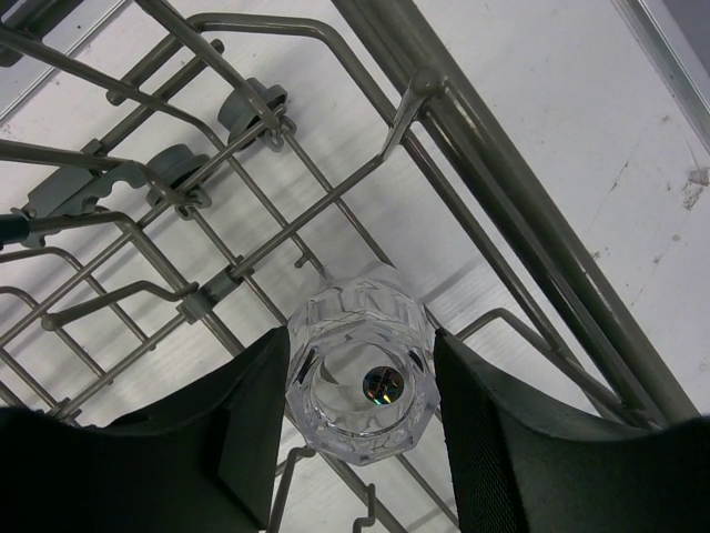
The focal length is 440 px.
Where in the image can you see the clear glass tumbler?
(357,384)

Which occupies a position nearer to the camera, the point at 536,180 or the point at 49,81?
the point at 536,180

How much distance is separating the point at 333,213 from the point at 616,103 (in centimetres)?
15.4

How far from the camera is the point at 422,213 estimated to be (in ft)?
0.751

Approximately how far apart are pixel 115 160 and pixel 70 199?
0.020m

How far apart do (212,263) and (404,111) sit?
0.175 meters

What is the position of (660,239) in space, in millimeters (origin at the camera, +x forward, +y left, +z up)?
(230, -158, 18)

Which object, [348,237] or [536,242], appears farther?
[348,237]

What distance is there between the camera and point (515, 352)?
0.792 feet

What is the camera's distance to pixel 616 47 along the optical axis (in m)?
0.214

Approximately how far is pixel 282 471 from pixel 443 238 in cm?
20.8

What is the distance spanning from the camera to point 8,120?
0.222 m

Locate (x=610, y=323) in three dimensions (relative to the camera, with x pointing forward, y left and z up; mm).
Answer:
(78, -45, -9)

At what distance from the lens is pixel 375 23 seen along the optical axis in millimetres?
71

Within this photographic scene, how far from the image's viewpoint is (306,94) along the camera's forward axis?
218 millimetres

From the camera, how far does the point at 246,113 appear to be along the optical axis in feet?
0.611

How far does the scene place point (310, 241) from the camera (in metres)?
0.231
